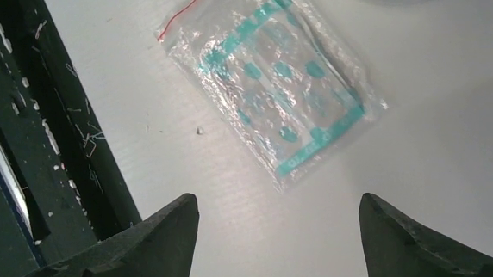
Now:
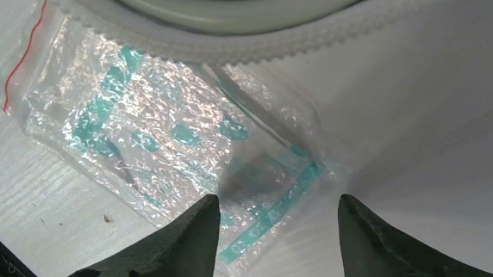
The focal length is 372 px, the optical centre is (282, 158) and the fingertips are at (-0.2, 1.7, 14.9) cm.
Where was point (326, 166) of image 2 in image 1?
[369, 107]
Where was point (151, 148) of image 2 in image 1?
[255, 76]
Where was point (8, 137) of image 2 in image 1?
[153, 59]
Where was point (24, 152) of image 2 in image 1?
[159, 71]
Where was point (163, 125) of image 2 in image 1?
[269, 60]
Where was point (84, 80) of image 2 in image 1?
[226, 24]
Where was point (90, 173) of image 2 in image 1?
[207, 91]
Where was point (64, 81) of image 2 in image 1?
[212, 22]
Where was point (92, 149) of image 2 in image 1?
[214, 72]
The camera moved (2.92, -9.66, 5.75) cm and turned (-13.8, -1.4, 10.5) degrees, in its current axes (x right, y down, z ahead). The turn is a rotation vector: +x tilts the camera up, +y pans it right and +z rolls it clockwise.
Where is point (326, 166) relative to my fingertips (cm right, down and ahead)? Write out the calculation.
Same point in image 1: (369, 107)
Lens distortion: small
With the camera's turn undone = (369, 107) rotated by (13.8, 1.4, -10.5) degrees = (365, -7)
Parallax in y = -7 − 166 = -173 px
Pixels from centre = -7 − 158 = -165 px
Depth = (focal length × move down − pixels from centre × move ahead) ÷ parallax = (372 × (-9.66) − (-165) × 5.75) ÷ (-173) = (-3593.52 − (-948.75)) ÷ (-173) = -2644.77 ÷ (-173) = 15.3 cm
Right of the camera = (x − centre x) × depth ÷ focal length = (326 − 282) × 15.3 ÷ 372 = 1.8 cm
Down from the camera = (y − centre y) × depth ÷ focal length = (166 − 158) × 15.3 ÷ 372 = 0.3 cm
Offset = (right, down, depth) − fingertips = (1.8, 0.3, 15.3) − (-0.2, 1.7, 14.9) = (2.0, -1.4, 0.4) cm
Would the fingertips close on that exact spot? maybe
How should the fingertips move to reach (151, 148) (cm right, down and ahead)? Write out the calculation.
Same point in image 1: (255, 76)
Lens distortion: small
With the camera's turn undone = (255, 76) rotated by (13.8, 1.4, -10.5) degrees = (238, -18)
Parallax in y = -18 − 148 = -166 px
Pixels from centre = -18 − 158 = -176 px
Depth = (focal length × move down − pixels from centre × move ahead) ÷ parallax = (372 × (-9.66) − (-176) × 5.75) ÷ (-166) = (-3593.52 − (-1012)) ÷ (-166) = -2581.52 ÷ (-166) = 15.6 cm
Right of the camera = (x − centre x) × depth ÷ focal length = (151 − 282) × 15.6 ÷ 372 = -5.5 cm
Down from the camera = (y − centre y) × depth ÷ focal length = (148 − 158) × 15.6 ÷ 372 = -0.4 cm
Offset = (right, down, depth) − fingertips = (-5.5, -0.4, 15.6) − (-0.2, 1.7, 14.9) = (-5.3, -2.1, 0.7) cm
Would the fingertips close on that exact spot? no
